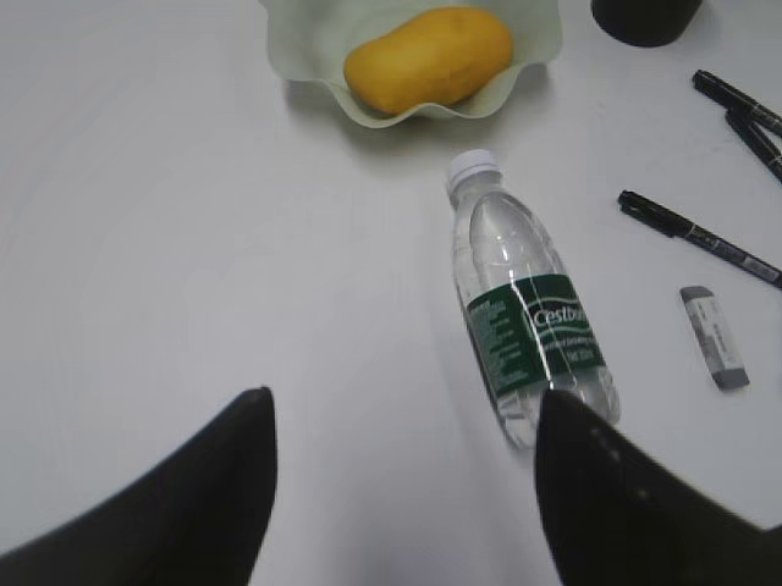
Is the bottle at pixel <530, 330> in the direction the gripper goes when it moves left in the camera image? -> No
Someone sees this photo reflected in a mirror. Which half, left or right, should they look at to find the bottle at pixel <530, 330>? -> Left
